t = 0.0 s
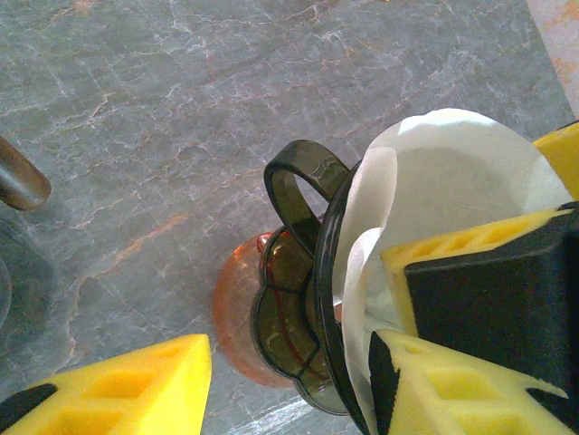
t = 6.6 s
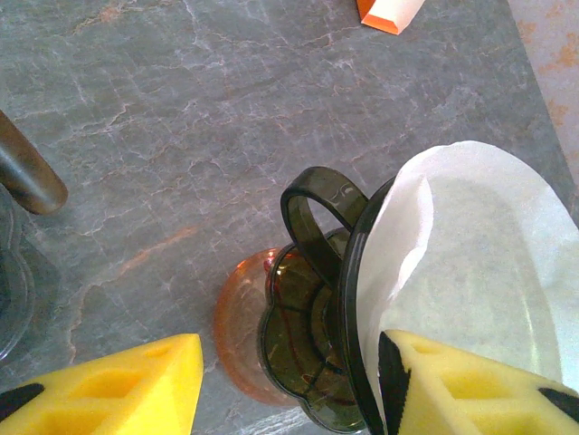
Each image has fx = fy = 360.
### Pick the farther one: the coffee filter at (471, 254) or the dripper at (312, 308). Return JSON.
{"result": "dripper"}

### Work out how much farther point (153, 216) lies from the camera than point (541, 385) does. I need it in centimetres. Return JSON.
{"result_cm": 17.3}

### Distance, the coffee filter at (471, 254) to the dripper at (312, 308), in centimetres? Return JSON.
{"result_cm": 7.4}

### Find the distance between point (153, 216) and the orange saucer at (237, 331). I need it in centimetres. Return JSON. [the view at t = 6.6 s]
{"result_cm": 9.5}

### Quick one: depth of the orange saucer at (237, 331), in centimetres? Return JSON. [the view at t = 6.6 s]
{"result_cm": 23.8}

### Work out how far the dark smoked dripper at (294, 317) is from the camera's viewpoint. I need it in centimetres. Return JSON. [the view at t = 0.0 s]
{"result_cm": 16.4}

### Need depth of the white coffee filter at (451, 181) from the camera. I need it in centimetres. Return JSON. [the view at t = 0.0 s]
{"result_cm": 12.7}

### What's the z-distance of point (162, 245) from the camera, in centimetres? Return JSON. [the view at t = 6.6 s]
{"result_cm": 23.4}

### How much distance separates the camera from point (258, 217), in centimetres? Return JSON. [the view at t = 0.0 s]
{"result_cm": 26.5}

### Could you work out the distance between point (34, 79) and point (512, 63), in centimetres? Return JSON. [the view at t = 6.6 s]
{"result_cm": 56.7}

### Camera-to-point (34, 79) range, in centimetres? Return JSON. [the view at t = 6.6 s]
{"result_cm": 22.4}

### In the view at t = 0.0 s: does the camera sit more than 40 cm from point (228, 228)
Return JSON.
{"result": false}

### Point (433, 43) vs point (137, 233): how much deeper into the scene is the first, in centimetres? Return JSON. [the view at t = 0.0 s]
{"result_cm": 16.3}

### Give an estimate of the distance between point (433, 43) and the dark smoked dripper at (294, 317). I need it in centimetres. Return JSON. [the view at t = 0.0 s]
{"result_cm": 37.0}

